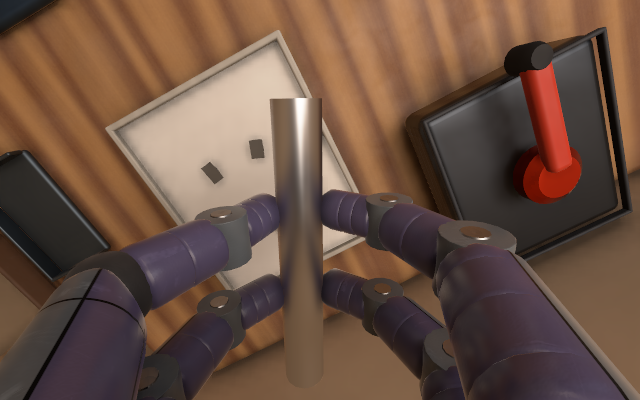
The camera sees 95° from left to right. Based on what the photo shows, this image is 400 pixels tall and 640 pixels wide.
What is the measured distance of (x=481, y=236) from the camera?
8.5 cm

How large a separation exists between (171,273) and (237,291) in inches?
2.26

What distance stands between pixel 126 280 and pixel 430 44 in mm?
306

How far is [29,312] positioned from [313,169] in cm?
148.0

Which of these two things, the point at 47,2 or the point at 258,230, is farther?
the point at 47,2

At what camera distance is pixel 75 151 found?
0.937 feet

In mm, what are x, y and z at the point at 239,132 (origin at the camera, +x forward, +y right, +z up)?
(285, -77, 65)

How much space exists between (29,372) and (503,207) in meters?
0.328

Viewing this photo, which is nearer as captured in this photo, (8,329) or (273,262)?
(273,262)

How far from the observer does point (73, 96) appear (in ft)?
0.887

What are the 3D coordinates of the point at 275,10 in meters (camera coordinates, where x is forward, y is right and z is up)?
(0.262, -0.039, 0.168)

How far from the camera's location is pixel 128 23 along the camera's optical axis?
256 mm

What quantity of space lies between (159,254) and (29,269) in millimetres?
1513

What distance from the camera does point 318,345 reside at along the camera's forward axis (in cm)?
15.7

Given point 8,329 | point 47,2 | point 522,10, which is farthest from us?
point 8,329

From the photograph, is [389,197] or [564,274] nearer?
[389,197]

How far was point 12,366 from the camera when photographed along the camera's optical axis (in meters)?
0.047

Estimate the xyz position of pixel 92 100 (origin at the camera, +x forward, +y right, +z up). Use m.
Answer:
(0.273, -0.209, 0.092)

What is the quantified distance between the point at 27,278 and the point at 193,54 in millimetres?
1366

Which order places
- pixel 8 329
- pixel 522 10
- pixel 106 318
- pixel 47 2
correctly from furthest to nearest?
pixel 8 329 > pixel 522 10 > pixel 47 2 > pixel 106 318

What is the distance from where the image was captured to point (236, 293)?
13.9 cm

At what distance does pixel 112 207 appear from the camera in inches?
12.04

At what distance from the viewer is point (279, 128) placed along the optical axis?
0.120m
